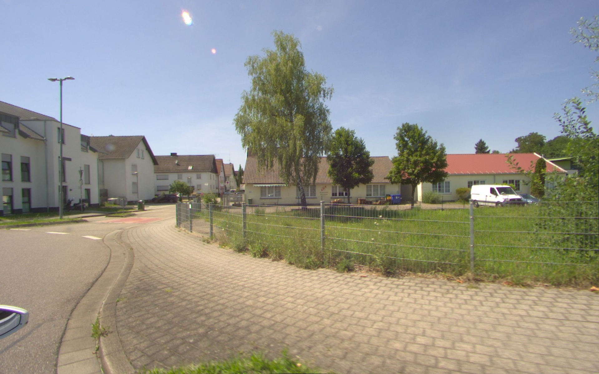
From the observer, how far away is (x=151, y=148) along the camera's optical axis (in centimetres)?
5373

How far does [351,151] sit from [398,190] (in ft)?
51.6

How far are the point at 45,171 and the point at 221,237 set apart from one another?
31030 millimetres

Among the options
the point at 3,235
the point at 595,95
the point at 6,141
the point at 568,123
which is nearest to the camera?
the point at 595,95

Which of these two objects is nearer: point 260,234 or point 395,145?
point 260,234

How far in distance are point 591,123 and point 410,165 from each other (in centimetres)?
2376

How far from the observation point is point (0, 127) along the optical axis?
24.6 m

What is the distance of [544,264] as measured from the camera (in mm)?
8054

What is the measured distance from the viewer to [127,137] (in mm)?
50664

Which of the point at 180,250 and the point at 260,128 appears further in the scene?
the point at 260,128

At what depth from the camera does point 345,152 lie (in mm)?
28479

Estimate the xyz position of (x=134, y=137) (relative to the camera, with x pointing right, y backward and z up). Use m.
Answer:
(-27.50, -50.95, 8.85)

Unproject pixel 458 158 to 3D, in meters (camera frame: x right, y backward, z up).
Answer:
(23.55, -45.52, 4.92)

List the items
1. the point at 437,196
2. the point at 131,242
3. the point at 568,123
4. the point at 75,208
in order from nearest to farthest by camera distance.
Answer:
the point at 568,123 < the point at 131,242 < the point at 75,208 < the point at 437,196

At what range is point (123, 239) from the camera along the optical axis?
9982mm

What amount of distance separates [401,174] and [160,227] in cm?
2176

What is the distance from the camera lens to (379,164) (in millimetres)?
44007

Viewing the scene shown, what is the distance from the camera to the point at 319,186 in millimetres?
39963

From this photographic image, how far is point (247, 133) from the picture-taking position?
83.8 ft

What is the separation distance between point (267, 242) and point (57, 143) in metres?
33.3

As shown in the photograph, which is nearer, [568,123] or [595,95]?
[595,95]

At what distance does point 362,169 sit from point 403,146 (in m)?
4.54

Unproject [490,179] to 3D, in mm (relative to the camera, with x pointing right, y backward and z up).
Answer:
(25992, -41679, 1734)
